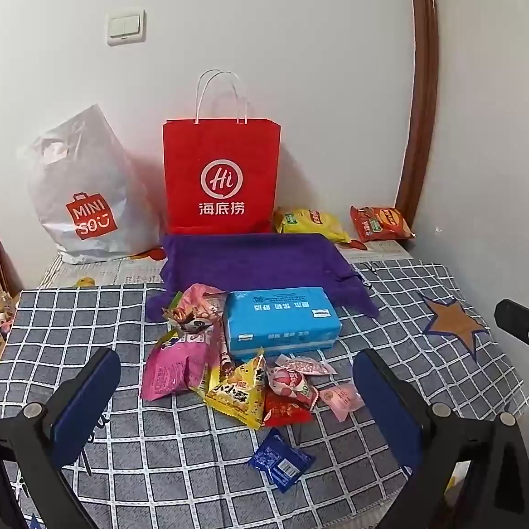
Which lies at the greater depth: the blue tissue pack @ (293, 321) or the blue sachet @ (283, 462)? -> The blue tissue pack
Could you check which is nearer to the camera, the purple towel @ (225, 261) or the yellow packet @ (237, 396)? -> The yellow packet
width of the blue tissue pack @ (293, 321)? -> 93 millimeters
